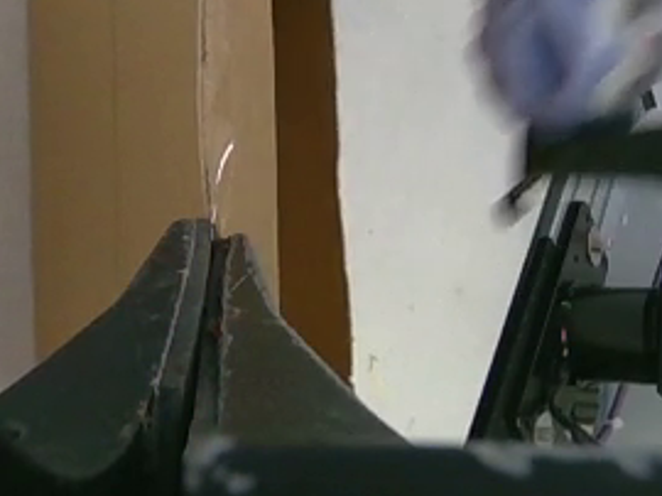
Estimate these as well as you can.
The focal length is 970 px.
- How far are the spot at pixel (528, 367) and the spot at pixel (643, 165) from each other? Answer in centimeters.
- 41.2 centimetres or so.
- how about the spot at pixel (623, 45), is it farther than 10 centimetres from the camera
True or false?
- True.
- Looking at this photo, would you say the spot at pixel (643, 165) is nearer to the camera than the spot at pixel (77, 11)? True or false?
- True.
